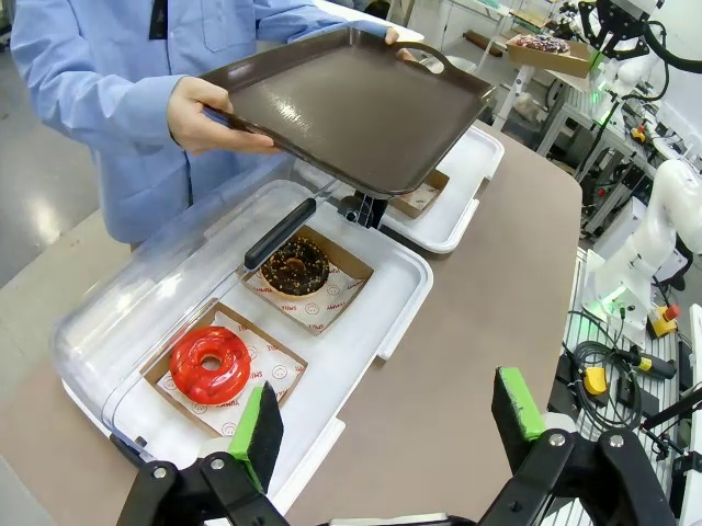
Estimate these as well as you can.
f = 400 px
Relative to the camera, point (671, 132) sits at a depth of 182 cm.
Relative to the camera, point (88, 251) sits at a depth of 143 cm.
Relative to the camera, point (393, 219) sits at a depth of 62 cm.
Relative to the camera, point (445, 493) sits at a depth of 41 cm.
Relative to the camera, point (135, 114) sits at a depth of 34 cm.
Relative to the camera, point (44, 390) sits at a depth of 36 cm.
